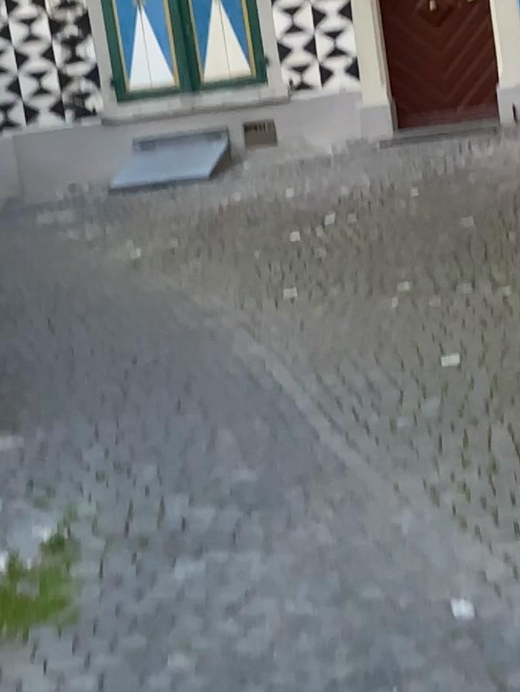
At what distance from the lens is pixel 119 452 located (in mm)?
3897

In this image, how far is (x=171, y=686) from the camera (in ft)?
8.20

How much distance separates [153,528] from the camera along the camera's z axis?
3.32 metres

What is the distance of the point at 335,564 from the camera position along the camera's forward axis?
9.85ft

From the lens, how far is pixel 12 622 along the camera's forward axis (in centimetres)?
282

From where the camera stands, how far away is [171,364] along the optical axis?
15.2 feet

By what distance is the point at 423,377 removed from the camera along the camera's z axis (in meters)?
4.57

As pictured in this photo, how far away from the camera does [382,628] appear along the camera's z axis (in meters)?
2.67
